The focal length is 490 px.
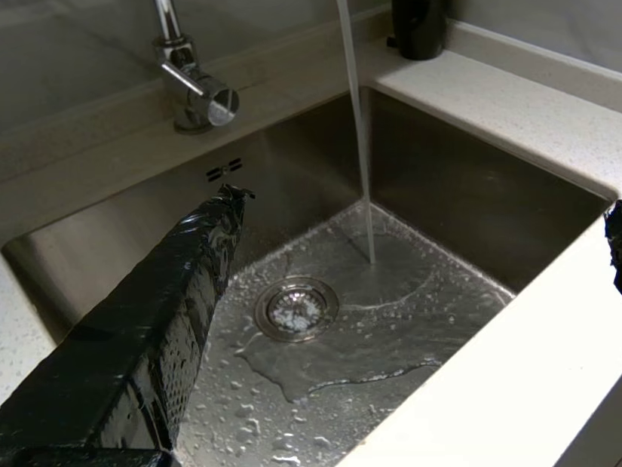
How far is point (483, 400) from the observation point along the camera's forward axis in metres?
0.330

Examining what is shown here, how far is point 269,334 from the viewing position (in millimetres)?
658

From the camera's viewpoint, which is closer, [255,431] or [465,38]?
[255,431]

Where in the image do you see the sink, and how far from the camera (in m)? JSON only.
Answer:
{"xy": [139, 199], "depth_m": 0.595}

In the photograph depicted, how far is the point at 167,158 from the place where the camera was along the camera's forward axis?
2.008 feet

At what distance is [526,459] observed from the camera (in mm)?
296

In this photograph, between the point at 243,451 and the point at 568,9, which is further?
the point at 568,9

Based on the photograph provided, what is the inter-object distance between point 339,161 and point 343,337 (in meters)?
0.275

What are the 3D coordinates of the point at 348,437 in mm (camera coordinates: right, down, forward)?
(43, 228, 541)

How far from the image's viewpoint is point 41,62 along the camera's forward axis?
22.51 inches

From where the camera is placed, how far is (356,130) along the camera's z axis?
2.460 ft

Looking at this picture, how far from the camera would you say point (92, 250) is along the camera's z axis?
0.587 m

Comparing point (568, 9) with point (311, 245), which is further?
point (311, 245)

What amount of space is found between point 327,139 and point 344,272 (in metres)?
0.197

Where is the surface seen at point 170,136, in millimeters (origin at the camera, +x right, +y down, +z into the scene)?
(-170, -117, 640)

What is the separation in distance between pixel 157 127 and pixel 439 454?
522 mm

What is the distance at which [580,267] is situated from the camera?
1.352ft

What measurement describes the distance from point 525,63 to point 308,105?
1.033ft
